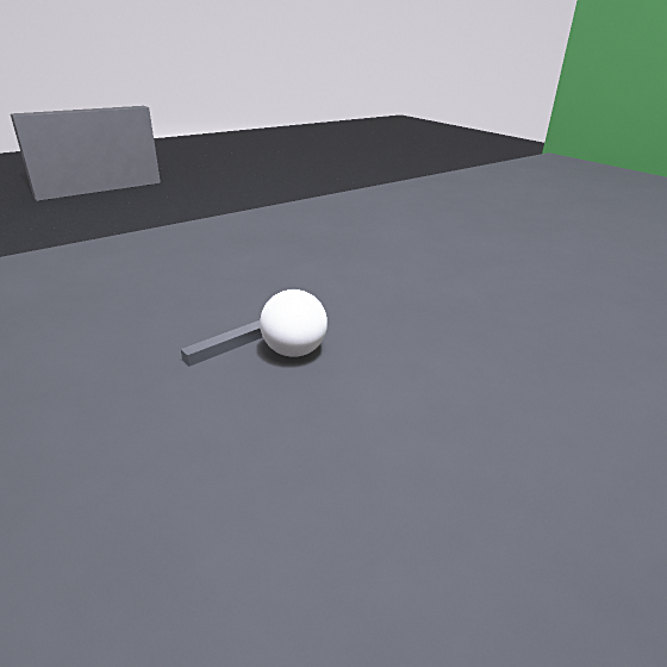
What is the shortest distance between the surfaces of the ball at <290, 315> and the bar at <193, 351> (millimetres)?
8
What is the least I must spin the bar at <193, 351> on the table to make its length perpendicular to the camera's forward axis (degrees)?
41
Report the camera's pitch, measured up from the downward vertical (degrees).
59
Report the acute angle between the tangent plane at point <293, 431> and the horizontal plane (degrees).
0
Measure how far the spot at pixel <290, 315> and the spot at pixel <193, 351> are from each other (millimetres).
62
